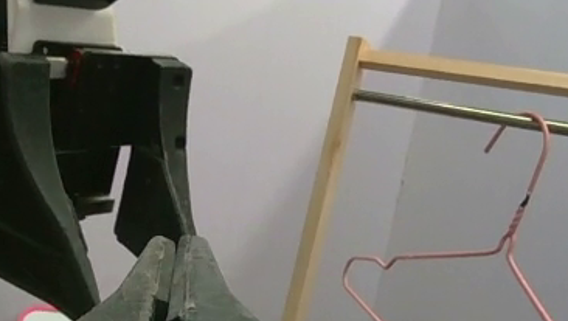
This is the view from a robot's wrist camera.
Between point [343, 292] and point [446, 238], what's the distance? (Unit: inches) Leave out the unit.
7.3
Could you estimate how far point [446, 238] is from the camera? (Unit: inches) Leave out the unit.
41.2
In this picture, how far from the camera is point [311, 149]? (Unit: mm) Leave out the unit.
1044
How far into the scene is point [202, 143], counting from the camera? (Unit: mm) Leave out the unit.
947
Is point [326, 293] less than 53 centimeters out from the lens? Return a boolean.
False
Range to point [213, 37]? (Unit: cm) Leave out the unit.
94.1
